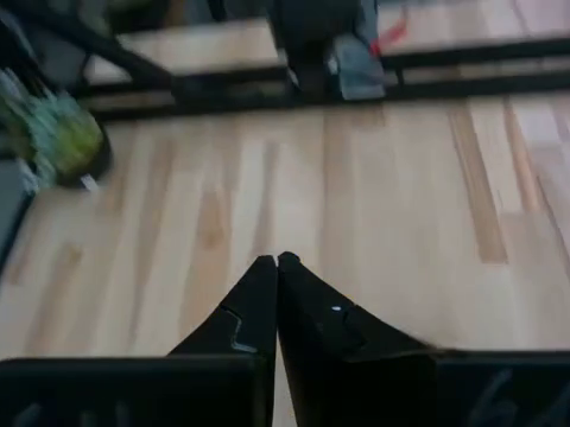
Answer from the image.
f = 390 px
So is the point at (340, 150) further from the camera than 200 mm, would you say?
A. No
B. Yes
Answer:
B.
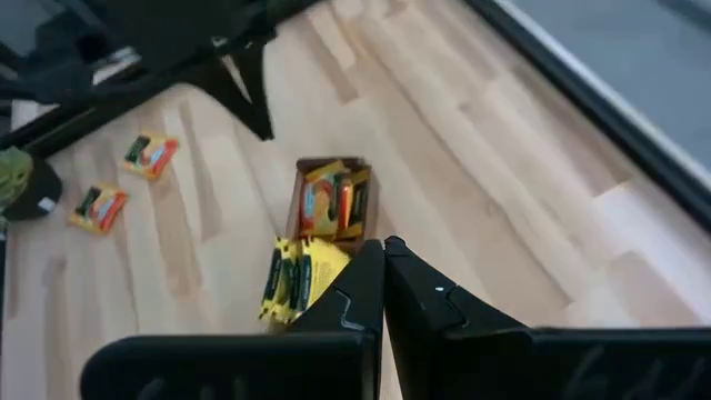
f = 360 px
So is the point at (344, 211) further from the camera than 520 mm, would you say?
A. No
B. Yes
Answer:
A.
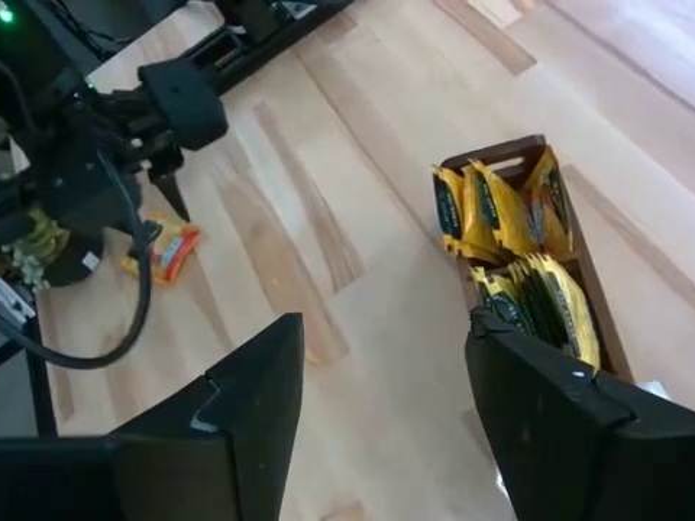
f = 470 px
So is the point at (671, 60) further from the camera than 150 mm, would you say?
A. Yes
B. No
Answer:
A.
